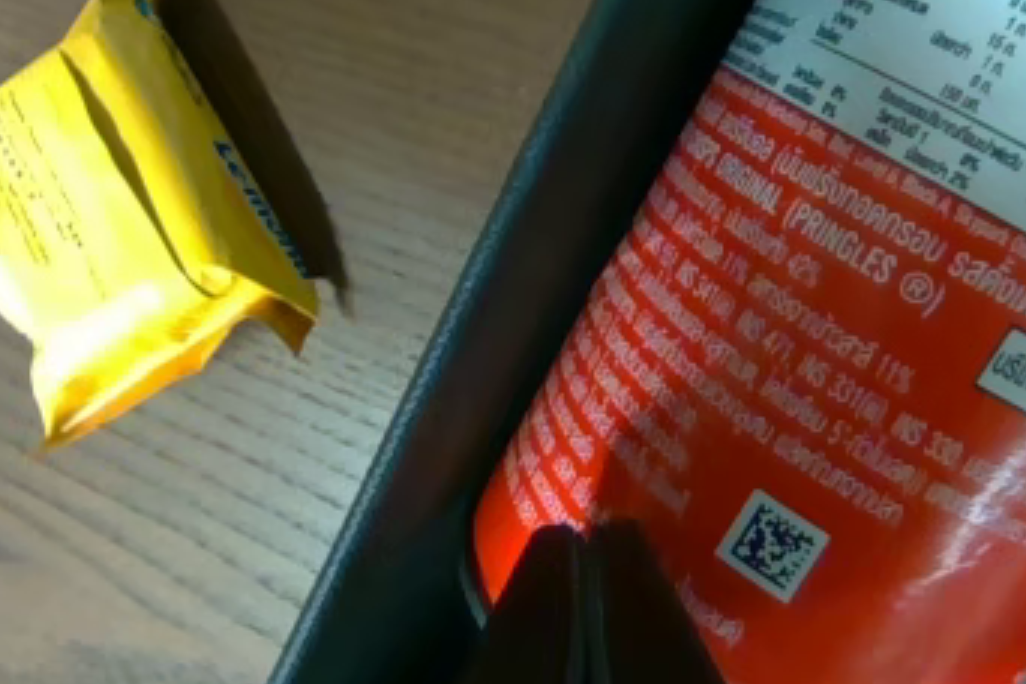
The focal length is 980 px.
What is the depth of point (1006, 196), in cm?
8.6
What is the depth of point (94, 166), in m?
0.166
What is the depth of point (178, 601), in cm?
20.3
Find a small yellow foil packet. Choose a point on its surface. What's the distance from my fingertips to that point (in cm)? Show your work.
Where the fingertips would meet: at (574, 596), depth ≈ 9.5 cm
Small yellow foil packet: at (94, 196), depth ≈ 16.7 cm
Forward = object depth − fingertip depth = 16.7 − 9.5 = 7.2 cm
Right of the fingertips ≈ -8.3 cm
Down from the fingertips ≈ -4.2 cm
Distance = √(forward² + right² + down²) = √(7.2² + (-8.3)² + (-4.2)²) = 11.8 cm
